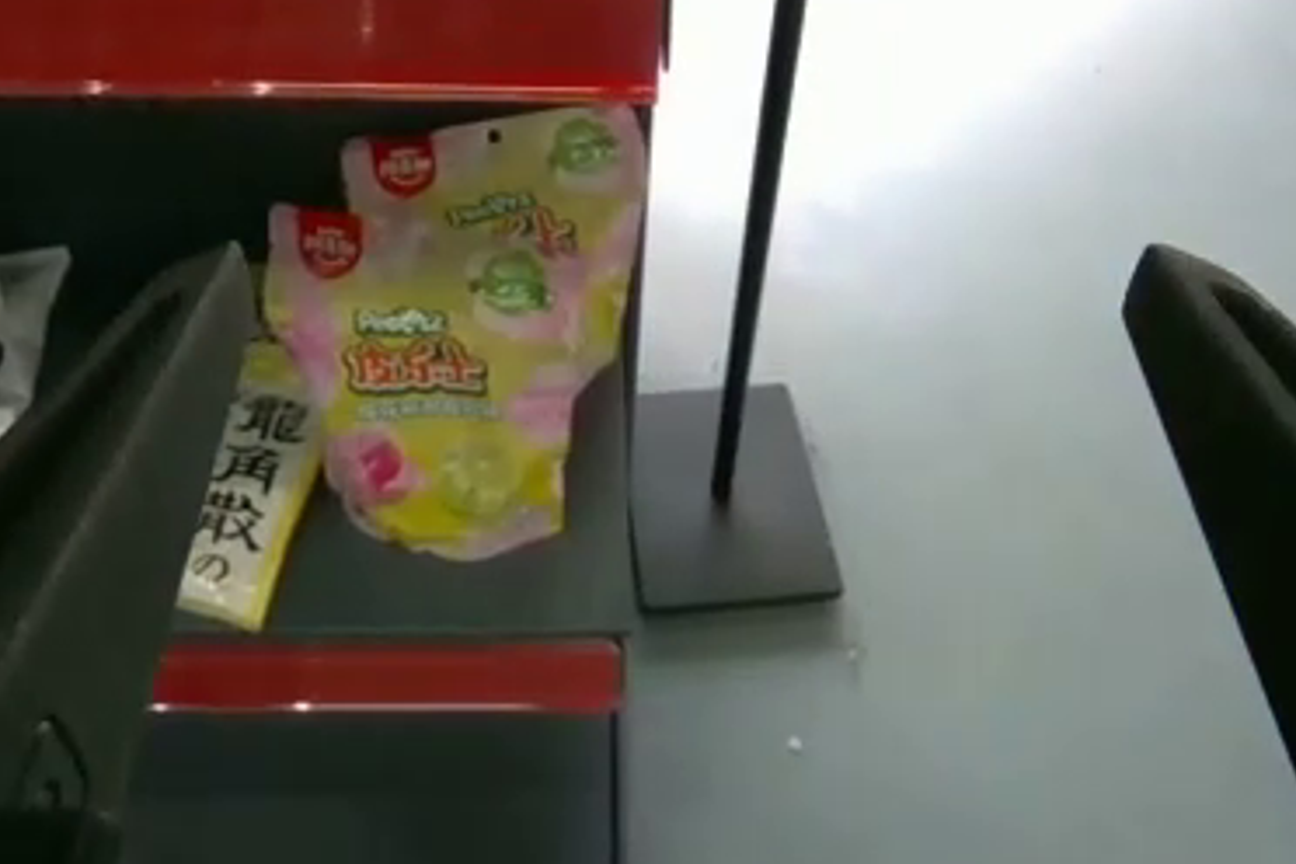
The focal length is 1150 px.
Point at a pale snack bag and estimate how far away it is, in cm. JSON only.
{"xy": [426, 318], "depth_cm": 59.9}
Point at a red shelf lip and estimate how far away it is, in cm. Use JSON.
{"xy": [15, 26], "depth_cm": 34.0}
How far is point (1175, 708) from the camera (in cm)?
120.4
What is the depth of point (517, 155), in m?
0.654
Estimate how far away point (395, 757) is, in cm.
101.1
